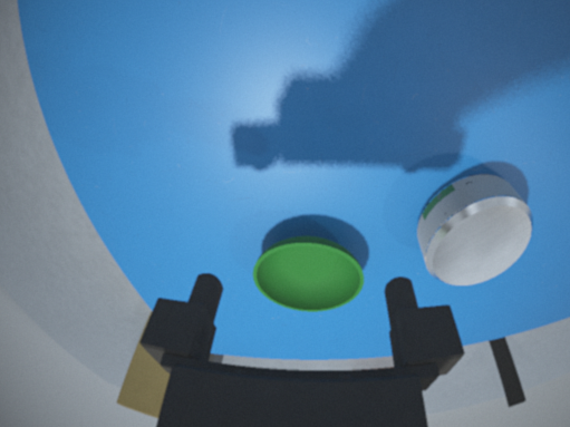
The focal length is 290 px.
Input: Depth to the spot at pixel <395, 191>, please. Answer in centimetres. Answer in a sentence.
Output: From the viewpoint of this photo, the spot at pixel <395, 191> is 18.3 cm away.
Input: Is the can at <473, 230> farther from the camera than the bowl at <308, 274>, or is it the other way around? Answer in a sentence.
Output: Comparing the can at <473, 230> with the bowl at <308, 274>, the object at greater depth is the bowl.
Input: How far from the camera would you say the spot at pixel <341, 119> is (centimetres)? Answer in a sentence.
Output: The spot at pixel <341, 119> is at a depth of 15.8 cm.
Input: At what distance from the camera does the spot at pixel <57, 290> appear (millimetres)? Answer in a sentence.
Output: From the viewpoint of this photo, the spot at pixel <57, 290> is 1994 mm away.
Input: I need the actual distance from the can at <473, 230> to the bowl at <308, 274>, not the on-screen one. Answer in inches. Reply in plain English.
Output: Straight-line distance, the can at <473, 230> to the bowl at <308, 274>: 5.3 in.
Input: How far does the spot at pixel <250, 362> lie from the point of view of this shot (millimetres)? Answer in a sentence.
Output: The distance between the lens and the spot at pixel <250, 362> is 2083 mm.
